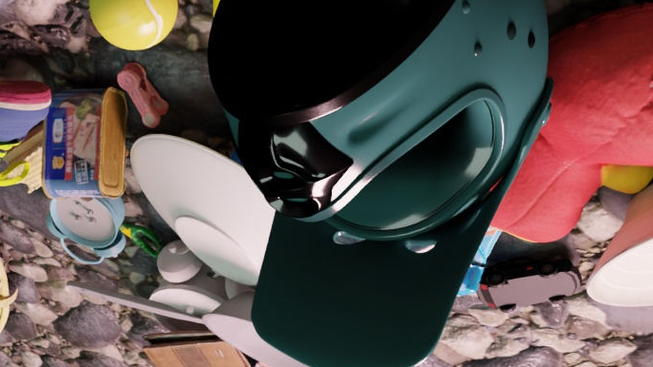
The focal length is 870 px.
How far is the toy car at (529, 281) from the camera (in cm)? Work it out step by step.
Edges: (478, 294), (578, 270)
Actual span ≈ 9.2 cm
Apparent span = sqrt((578 - 478)^2 + (294 - 270)^2) = 103 px
Depth = focal length * actual span / apparent span = 870 * 9.2 / 103 = 77.7 cm
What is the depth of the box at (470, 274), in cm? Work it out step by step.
Edges: (230, 155), (500, 235)
Actual span ≈ 24.6 cm
Apparent span = sqrt((500 - 230)^2 + (235 - 155)^2) = 282 px
Depth = focal length * actual span / apparent span = 870 * 24.6 / 282 = 75.9 cm
